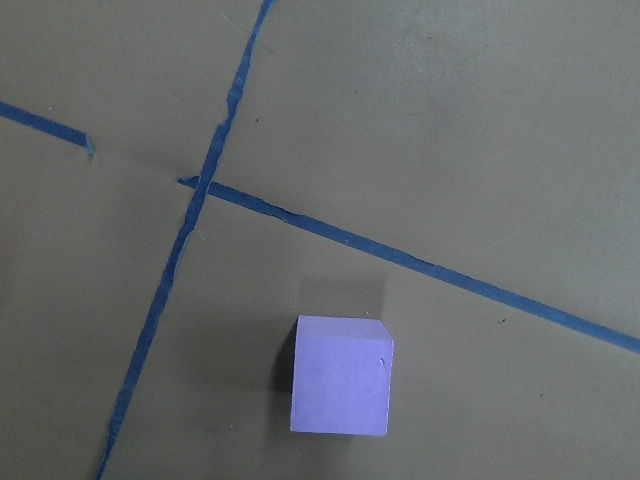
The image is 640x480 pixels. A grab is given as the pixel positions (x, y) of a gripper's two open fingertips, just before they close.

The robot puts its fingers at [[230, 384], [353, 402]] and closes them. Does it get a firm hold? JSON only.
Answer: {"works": false, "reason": "finger_hits_object"}

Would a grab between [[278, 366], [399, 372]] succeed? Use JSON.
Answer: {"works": true}

